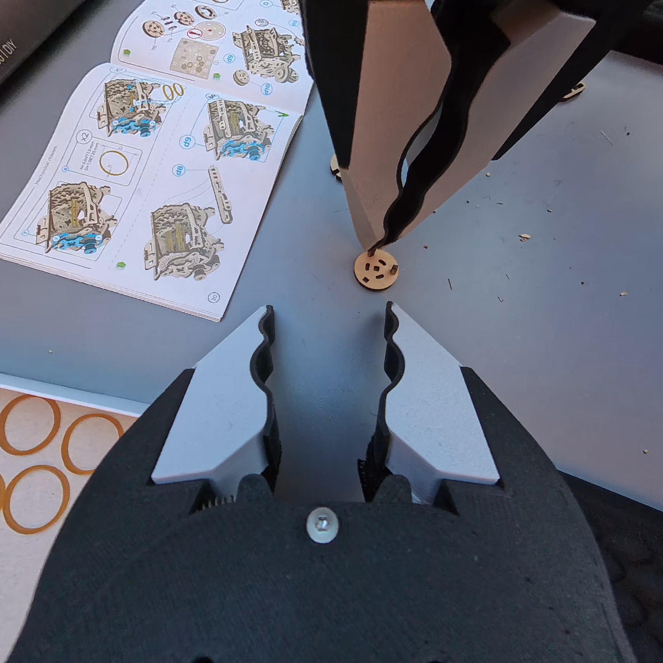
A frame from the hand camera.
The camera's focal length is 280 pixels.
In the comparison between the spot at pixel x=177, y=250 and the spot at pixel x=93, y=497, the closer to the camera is the spot at pixel x=93, y=497.
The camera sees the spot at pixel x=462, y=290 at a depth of 165 mm.
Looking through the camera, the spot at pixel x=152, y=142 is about 176 mm away.
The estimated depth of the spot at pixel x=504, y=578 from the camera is 44 mm.
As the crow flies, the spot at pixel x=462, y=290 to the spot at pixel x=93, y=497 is 176 mm.
